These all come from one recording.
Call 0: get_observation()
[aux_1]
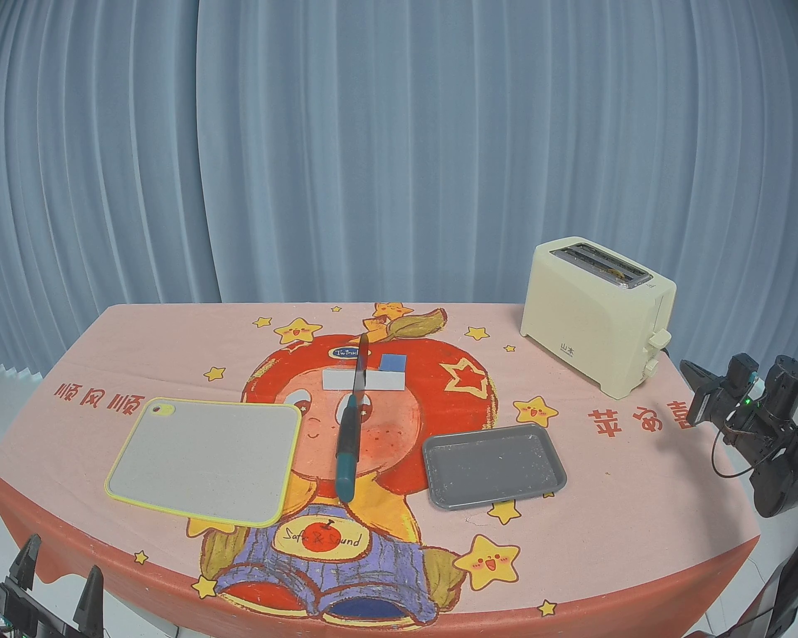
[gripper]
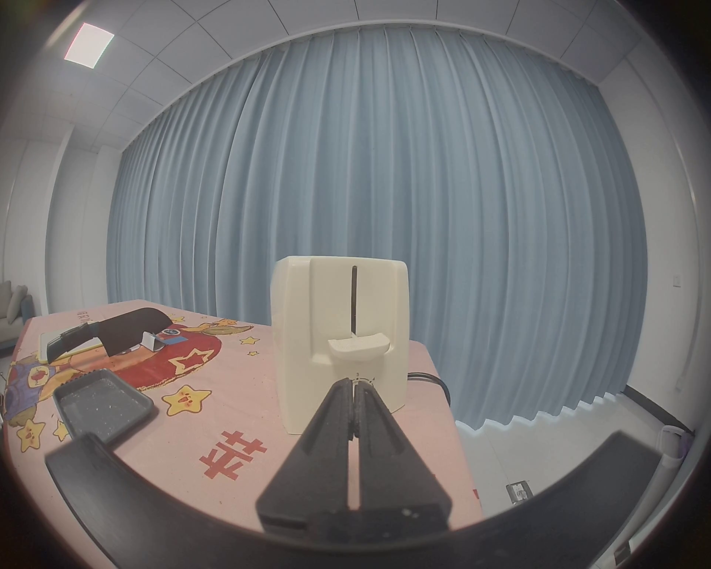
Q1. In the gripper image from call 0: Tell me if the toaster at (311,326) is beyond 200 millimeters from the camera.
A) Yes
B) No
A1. B) No

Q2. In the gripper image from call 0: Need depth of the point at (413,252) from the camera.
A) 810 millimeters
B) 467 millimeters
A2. A) 810 millimeters

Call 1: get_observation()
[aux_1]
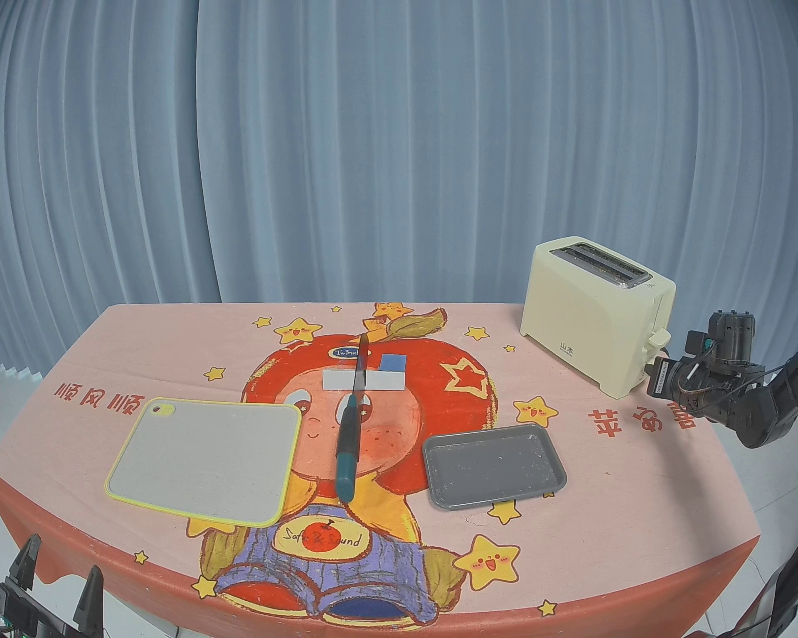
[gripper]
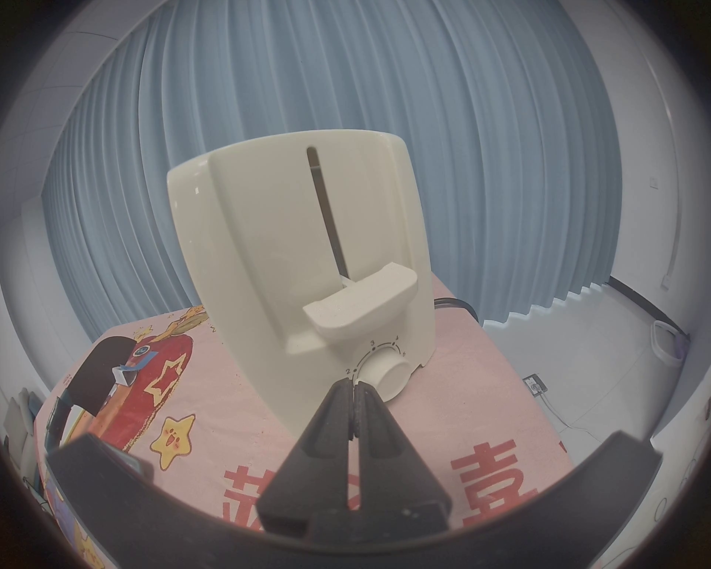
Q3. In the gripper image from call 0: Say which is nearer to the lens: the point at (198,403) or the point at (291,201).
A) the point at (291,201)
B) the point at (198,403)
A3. B) the point at (198,403)

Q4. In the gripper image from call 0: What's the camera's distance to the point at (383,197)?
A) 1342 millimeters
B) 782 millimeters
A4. B) 782 millimeters

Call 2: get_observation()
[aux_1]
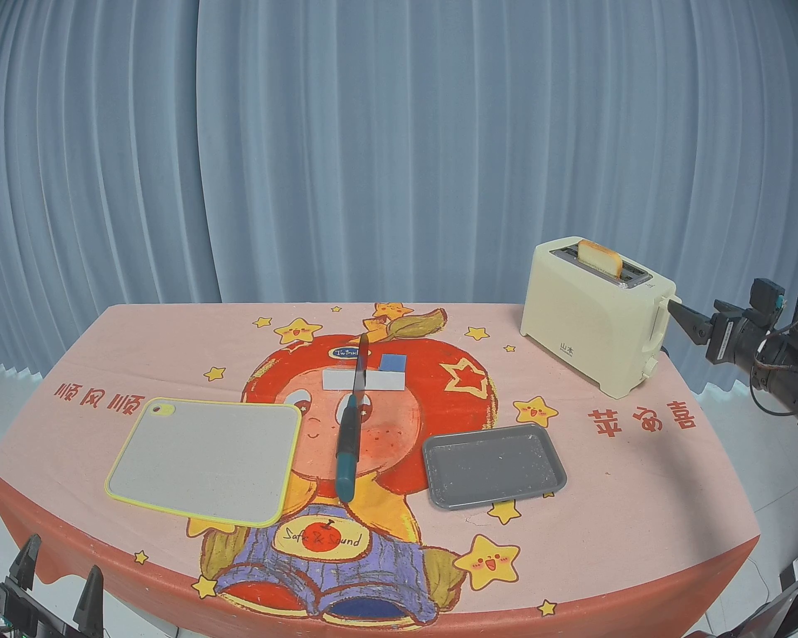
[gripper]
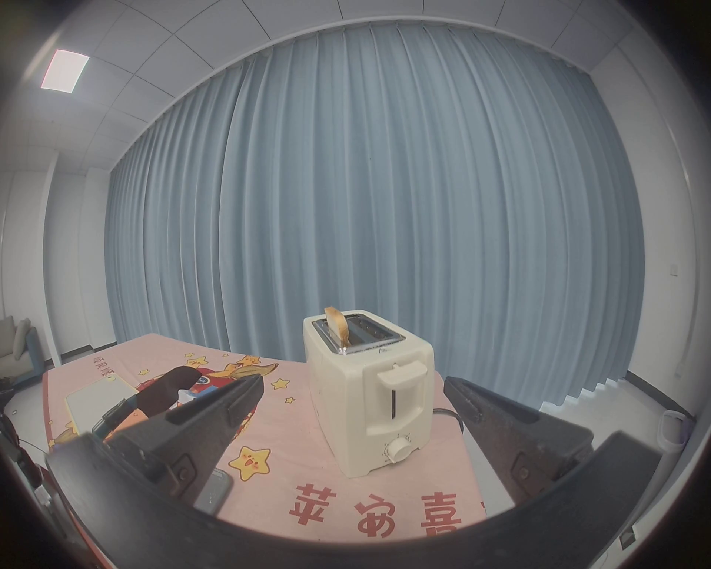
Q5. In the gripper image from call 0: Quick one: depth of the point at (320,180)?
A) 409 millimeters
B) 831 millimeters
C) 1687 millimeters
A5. B) 831 millimeters

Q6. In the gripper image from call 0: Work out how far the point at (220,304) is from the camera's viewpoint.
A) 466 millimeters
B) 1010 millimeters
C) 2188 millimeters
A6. B) 1010 millimeters

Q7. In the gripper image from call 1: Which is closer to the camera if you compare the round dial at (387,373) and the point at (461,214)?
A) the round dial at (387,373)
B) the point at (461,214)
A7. A) the round dial at (387,373)

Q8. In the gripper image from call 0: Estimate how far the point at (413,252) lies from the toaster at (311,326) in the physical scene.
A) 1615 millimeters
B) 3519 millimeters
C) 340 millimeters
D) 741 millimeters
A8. D) 741 millimeters

